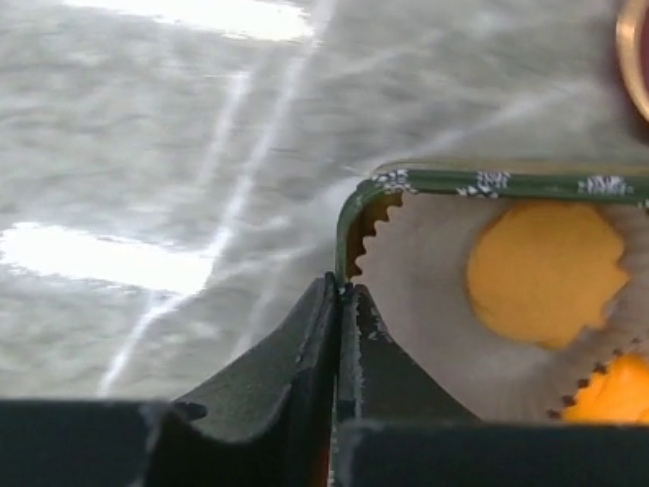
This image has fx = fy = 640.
Q: Depth of the orange cookie at pixel (546, 270) from the viewer? A rough figure will do. Answer in a sentence.
A: It's roughly 164 millimeters from the lens.
Q: Depth of point (192, 0) from the viewer? A rough figure will do. Answer in a sentence.
A: It's roughly 175 millimeters from the lens.
Q: Depth of point (322, 125) from the viewer? A rough figure will do. Answer in a sentence.
A: It's roughly 184 millimeters from the lens.
Q: Depth of point (67, 200) from the viewer? A rough figure will do. Answer in a sentence.
A: It's roughly 187 millimeters from the lens.
Q: Depth of point (40, 13) from the viewer? A rough figure will do. Answer in a sentence.
A: It's roughly 175 millimeters from the lens.
Q: Depth of point (633, 138) from the viewer? A rough figure will do. Answer in a sentence.
A: It's roughly 188 millimeters from the lens.
Q: What's the range from the camera to point (608, 265)? A rough figure will do. Tell me briefly.
A: Estimated at 162 millimeters.
Q: How far off is point (643, 17) from the orange cookie at pixel (546, 270)? A rough figure will do. Answer in a sentence.
A: My estimate is 81 millimeters.
